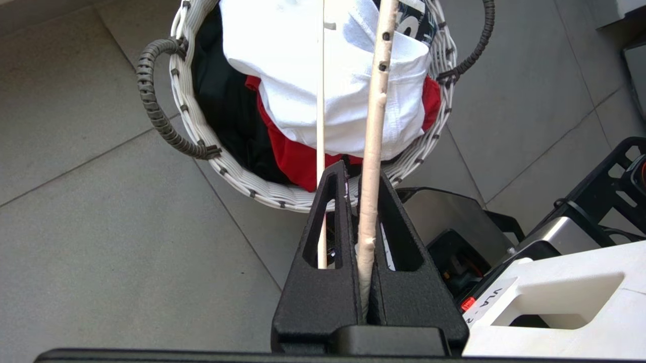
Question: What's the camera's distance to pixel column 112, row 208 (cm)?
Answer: The camera is 60.9 centimeters from pixel column 112, row 208.

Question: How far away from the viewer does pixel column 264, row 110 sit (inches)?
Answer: Maybe 15.4 inches.

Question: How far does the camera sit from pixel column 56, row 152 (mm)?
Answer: Estimated at 575 millimeters.

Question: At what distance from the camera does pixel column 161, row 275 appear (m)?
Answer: Maybe 0.642 meters.

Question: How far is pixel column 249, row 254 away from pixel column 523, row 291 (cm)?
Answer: Somewhere around 50.3 centimeters.

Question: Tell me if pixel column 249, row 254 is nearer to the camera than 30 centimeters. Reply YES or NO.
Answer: NO.

